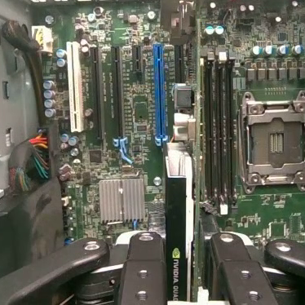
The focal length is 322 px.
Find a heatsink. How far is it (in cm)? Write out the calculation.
Position in the image: (121, 200)
Endpoints: (100, 201), (144, 198)
Size in pixels = sqrt((144 - 100)^2 + (201 - 198)^2) = 44 px
Actual size ≈ 4.4 cm
Distance from the camera = focal length * actual size / size in pixels = 322 * 4.4 / 44 = 32.2 cm
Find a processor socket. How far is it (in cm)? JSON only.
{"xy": [276, 142], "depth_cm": 32.3}
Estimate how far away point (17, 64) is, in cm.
28.1
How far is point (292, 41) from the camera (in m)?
0.317
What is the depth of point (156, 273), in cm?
8.3
